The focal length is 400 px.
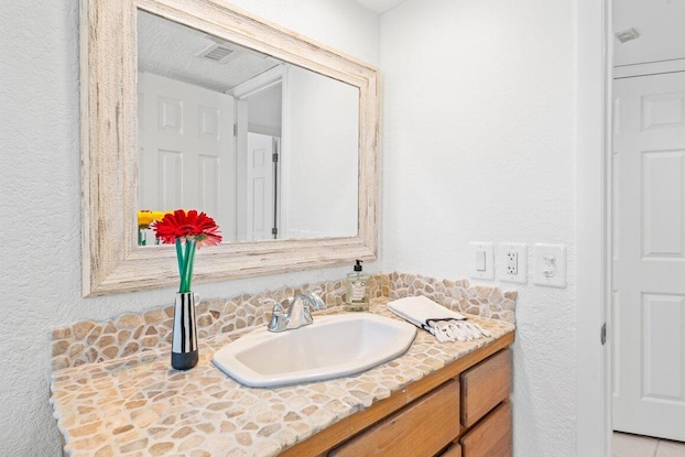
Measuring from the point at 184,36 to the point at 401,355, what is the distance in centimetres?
106

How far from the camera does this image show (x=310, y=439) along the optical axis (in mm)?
704

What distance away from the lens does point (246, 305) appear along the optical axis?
1245 millimetres

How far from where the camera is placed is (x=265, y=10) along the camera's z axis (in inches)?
50.7

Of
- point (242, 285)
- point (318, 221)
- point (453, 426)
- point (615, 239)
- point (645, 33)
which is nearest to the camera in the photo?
point (453, 426)

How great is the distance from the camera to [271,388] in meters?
0.84

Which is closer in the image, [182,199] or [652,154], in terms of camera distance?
[182,199]

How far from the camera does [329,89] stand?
152 cm

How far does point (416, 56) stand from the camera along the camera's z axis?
1.60 meters

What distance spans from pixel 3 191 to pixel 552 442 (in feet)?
5.37

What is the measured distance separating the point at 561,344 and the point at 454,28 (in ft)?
3.88

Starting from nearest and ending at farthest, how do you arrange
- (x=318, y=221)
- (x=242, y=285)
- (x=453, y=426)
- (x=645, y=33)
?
(x=453, y=426) → (x=242, y=285) → (x=318, y=221) → (x=645, y=33)

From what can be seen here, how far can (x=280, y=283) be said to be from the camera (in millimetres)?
1357

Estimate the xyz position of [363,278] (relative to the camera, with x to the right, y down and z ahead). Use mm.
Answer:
(80, 184, 1471)

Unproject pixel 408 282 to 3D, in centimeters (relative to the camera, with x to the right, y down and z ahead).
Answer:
(27, 22, 163)

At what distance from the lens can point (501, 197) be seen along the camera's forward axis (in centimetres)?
138

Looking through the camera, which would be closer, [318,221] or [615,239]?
[318,221]

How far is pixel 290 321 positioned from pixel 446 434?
1.75 ft

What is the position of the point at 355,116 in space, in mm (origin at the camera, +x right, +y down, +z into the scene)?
(52, -461, 1619)

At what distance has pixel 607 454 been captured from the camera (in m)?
1.21

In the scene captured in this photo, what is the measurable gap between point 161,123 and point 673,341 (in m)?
2.65

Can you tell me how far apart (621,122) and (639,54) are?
351 millimetres
